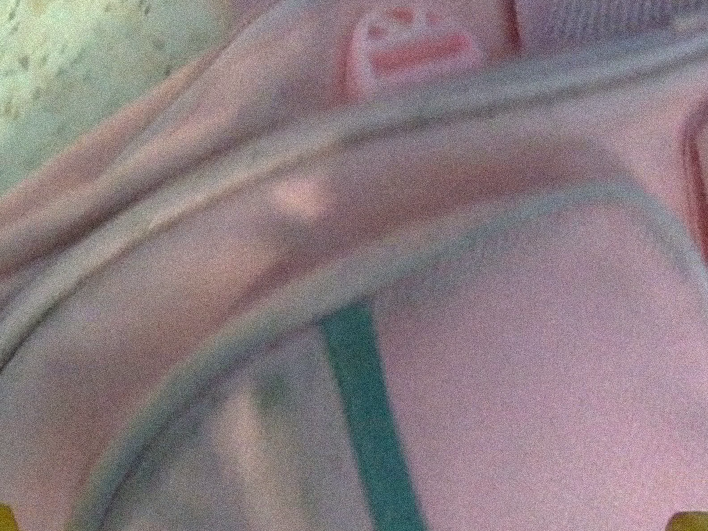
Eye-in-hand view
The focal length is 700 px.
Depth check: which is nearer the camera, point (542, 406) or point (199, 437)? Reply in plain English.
That would be point (199, 437).
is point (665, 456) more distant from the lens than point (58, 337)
Yes
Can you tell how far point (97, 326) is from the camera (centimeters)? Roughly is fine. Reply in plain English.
12 cm, roughly.
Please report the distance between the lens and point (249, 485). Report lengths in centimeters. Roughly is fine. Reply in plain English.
That's 12 cm.
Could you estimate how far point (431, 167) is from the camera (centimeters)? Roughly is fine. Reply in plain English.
13 cm or so.
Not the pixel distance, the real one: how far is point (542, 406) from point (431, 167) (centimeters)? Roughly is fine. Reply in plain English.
It's about 5 cm.
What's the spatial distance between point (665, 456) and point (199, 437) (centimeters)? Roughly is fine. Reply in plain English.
Looks like 10 cm.
